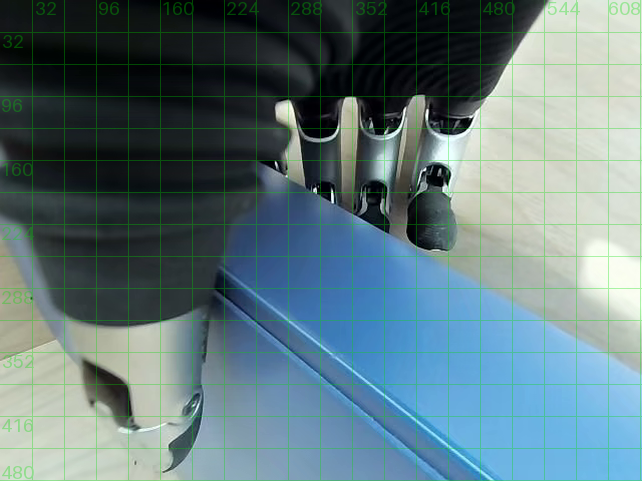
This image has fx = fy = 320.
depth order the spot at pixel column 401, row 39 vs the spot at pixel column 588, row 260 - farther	The spot at pixel column 588, row 260.
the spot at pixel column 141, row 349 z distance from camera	6.7 centimetres.
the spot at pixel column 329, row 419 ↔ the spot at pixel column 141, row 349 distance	5.3 centimetres.
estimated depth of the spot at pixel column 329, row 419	8.9 centimetres.
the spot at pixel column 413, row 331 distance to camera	8.6 centimetres.
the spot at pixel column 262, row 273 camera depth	8.9 centimetres.
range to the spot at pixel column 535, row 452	7.1 centimetres.
